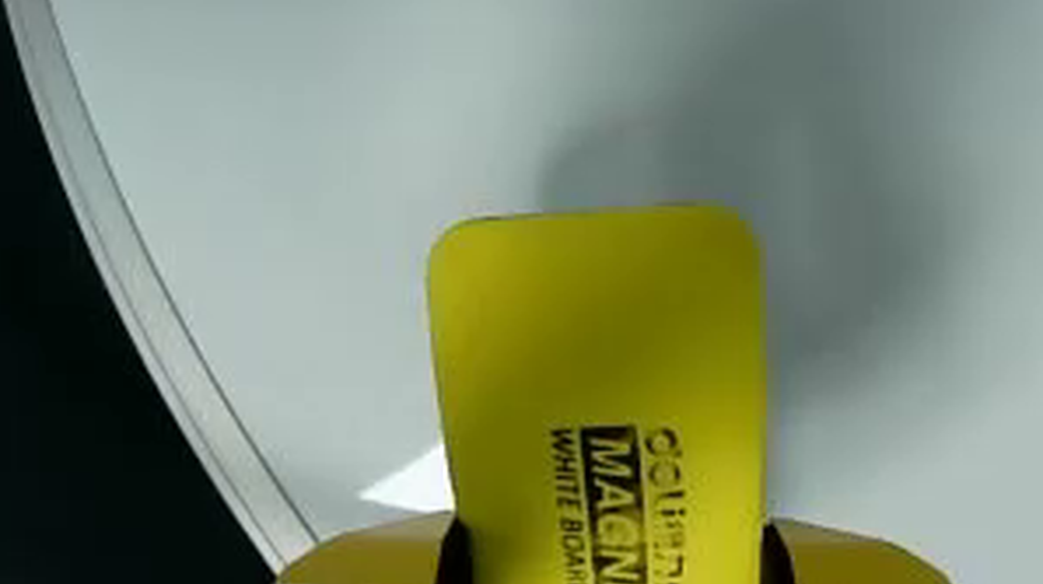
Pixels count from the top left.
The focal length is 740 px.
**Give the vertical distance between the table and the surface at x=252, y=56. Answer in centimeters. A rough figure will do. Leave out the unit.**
0

